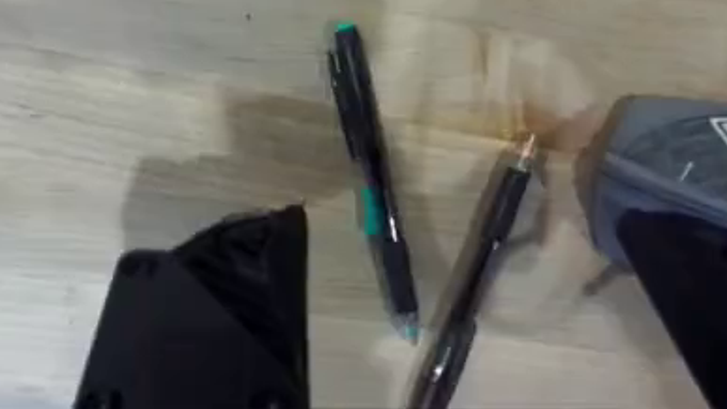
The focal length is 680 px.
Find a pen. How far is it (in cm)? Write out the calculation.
Position in the image: (346, 55)
Opposite edges: (338, 24), (409, 341)
Size in pixels = sqrt((409 - 338)^2 + (341 - 24)^2) = 325 px
Actual size ≈ 14.5 cm
Distance from the camera = focal length * actual size / size in pixels = 680 * 14.5 / 325 = 30.3 cm
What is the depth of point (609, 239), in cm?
31.1
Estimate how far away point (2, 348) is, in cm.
27.9
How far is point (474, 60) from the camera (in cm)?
30.2
